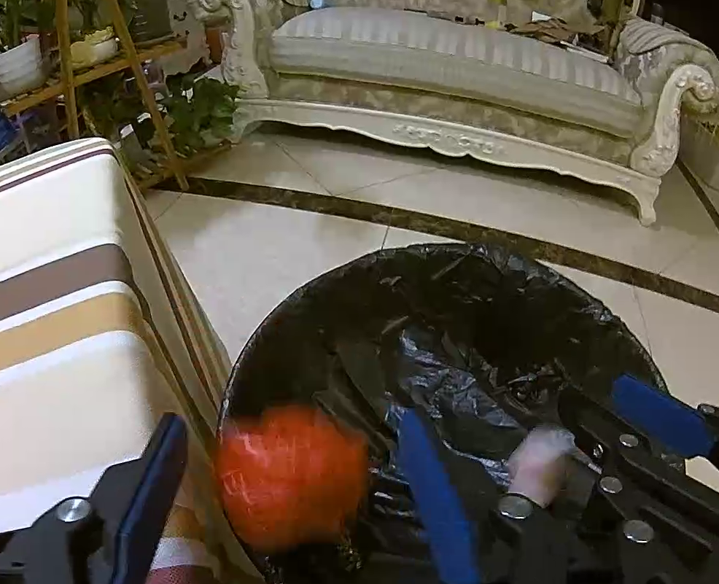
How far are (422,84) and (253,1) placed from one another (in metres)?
0.622

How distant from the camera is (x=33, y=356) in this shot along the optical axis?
14.6cm

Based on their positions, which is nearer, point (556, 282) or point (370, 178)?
point (556, 282)

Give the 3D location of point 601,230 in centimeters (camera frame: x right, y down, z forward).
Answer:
(83.5, -21.4, 135.9)

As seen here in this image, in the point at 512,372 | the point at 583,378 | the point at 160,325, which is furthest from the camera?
the point at 512,372

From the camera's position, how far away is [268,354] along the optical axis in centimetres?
26.1

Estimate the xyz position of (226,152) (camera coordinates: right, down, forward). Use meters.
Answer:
(-0.477, -0.522, 1.540)

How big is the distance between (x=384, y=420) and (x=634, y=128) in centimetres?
142.1

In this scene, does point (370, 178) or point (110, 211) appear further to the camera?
point (370, 178)

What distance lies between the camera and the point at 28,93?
830 mm

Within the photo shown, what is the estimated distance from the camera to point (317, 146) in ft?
5.212

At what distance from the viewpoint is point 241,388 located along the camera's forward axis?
0.773ft

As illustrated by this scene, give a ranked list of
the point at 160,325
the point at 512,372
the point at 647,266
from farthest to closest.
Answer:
the point at 647,266, the point at 512,372, the point at 160,325

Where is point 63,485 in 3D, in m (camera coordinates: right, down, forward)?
(-0.094, 0.063, 0.111)

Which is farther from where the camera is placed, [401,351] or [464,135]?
[464,135]

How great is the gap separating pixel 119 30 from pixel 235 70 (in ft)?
1.751

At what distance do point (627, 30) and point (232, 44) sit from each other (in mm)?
1481

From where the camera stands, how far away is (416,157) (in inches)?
61.73

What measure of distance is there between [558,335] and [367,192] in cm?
114.6

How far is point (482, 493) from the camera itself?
0.085 metres

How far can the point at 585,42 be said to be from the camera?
1.252 m

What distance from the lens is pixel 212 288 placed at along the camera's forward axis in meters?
1.059

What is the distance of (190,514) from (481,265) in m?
0.259
